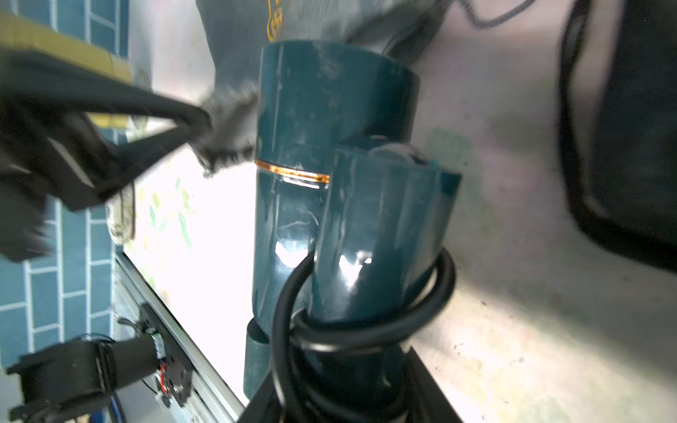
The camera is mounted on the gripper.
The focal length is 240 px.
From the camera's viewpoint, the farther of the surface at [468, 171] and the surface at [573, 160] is the surface at [468, 171].
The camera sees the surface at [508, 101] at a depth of 12.1 centimeters.
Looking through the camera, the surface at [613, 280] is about 10.2 centimeters away.
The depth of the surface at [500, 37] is 12.2 centimeters.
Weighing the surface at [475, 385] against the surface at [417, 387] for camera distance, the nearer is the surface at [417, 387].
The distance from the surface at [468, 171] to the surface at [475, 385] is 11.3 centimeters.
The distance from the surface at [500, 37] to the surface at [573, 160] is 6.8 centimeters.
